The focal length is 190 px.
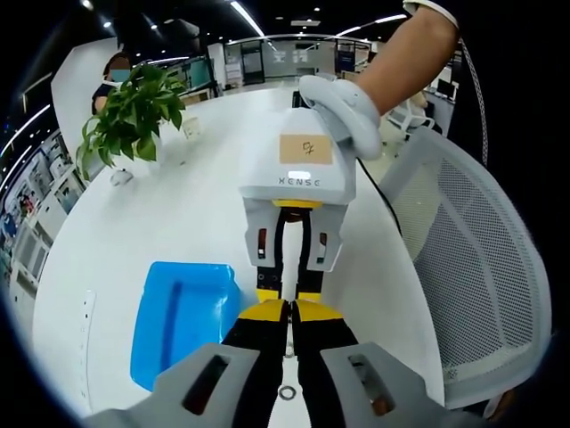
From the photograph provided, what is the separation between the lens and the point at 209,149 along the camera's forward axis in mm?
523

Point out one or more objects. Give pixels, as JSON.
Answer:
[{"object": "washers", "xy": [287, 392]}]

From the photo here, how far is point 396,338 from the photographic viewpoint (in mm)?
164

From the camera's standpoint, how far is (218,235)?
0.293m

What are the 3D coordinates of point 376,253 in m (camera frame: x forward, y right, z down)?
(0.253, 0.129, 0.058)

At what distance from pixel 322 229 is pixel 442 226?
0.798 ft

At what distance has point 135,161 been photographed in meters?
0.422

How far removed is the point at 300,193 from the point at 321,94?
5.7 cm

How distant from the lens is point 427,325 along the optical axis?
164 millimetres

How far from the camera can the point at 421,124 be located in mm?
1466

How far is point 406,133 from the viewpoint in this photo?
1.590m

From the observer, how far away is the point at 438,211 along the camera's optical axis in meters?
0.247

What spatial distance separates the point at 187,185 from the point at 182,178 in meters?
0.048

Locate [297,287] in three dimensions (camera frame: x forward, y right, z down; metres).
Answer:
(0.163, 0.008, 0.066)

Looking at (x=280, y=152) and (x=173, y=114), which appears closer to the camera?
(x=280, y=152)

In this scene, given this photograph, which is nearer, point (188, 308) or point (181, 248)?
point (188, 308)

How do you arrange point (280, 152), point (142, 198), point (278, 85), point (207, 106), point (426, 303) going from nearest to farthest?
point (280, 152) → point (426, 303) → point (142, 198) → point (207, 106) → point (278, 85)

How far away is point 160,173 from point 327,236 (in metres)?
0.535
